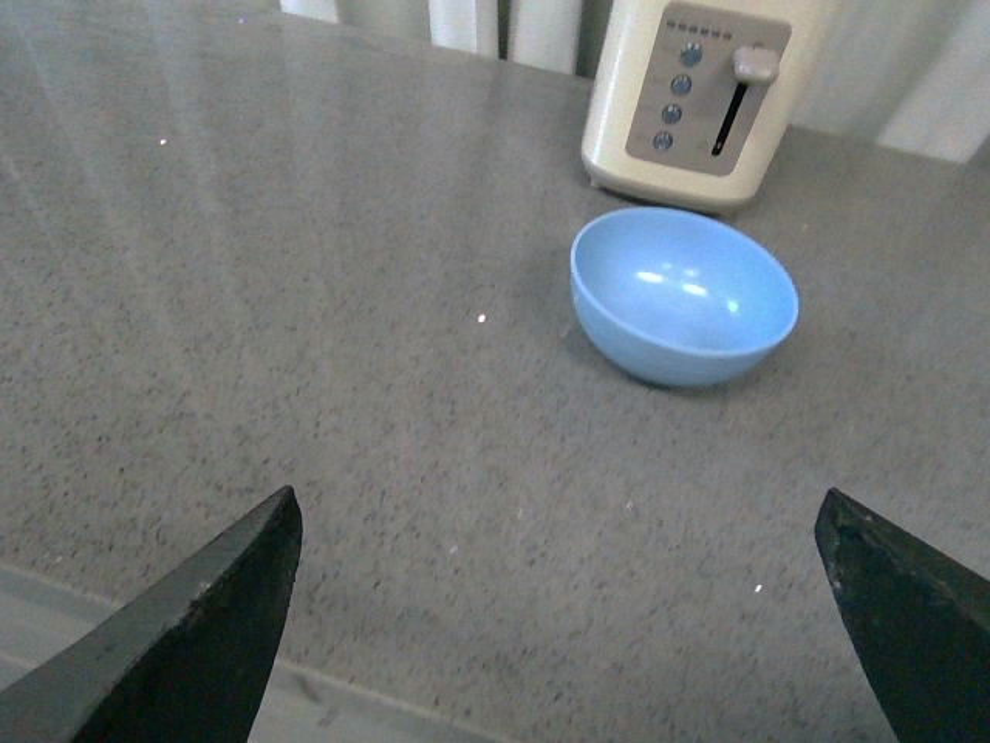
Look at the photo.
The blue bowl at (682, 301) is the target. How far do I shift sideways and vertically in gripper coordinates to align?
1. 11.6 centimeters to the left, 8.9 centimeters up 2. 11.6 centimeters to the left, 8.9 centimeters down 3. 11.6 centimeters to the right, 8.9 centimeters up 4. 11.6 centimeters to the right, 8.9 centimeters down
4. 11.6 centimeters to the right, 8.9 centimeters down
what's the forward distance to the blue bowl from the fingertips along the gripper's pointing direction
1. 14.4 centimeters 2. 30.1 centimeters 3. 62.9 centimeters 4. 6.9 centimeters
2. 30.1 centimeters
